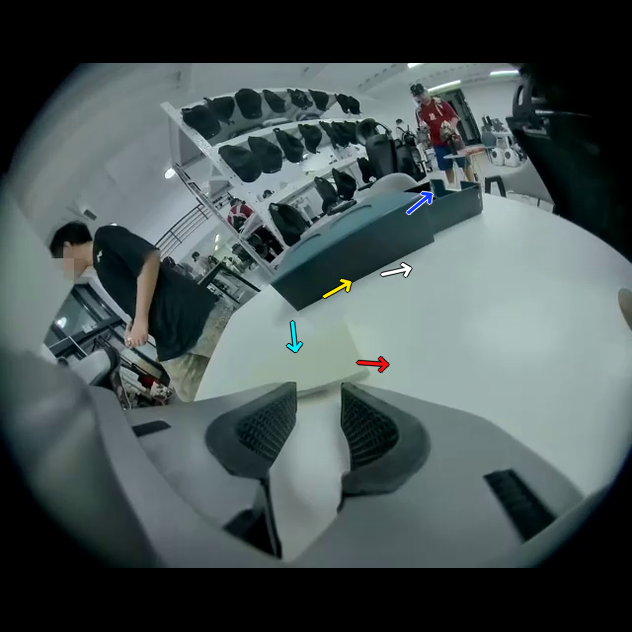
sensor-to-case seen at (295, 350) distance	187 mm
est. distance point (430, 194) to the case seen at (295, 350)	405 mm
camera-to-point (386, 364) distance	117 mm
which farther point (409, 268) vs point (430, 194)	point (430, 194)
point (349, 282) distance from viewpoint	221 mm
